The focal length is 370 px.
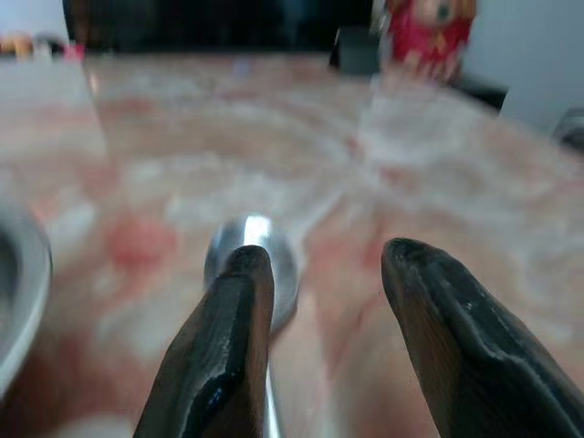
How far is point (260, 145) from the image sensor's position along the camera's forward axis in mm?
325

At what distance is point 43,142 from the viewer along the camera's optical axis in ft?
1.058

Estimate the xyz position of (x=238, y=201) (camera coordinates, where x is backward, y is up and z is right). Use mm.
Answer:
(-240, 11, -34)

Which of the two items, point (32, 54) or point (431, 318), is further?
point (32, 54)

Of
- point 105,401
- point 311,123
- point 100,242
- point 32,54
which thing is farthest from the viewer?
point 32,54

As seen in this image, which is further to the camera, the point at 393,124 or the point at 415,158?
the point at 393,124

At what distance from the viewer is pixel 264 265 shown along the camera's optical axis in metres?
0.096

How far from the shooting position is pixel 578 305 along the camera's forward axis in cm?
16.9

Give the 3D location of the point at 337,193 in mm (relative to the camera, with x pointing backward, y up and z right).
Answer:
(-251, 16, 31)

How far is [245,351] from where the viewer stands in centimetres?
6.1

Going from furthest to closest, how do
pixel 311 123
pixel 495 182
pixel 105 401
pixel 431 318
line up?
pixel 311 123, pixel 495 182, pixel 105 401, pixel 431 318

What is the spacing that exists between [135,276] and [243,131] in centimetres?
21.2

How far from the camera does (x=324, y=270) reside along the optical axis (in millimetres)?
181

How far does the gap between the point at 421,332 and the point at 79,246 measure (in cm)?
18.3

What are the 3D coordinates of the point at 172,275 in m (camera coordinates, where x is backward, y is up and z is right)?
(-0.178, -0.027, -0.057)

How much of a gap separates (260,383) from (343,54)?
2.026 feet

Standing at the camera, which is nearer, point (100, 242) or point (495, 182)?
point (100, 242)

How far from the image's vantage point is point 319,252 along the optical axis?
195 millimetres

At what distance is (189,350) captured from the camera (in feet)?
0.203

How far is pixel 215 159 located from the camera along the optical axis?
11.67 inches

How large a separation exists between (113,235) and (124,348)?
82 mm

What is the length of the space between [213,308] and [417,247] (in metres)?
0.051

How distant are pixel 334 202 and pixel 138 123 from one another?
239mm
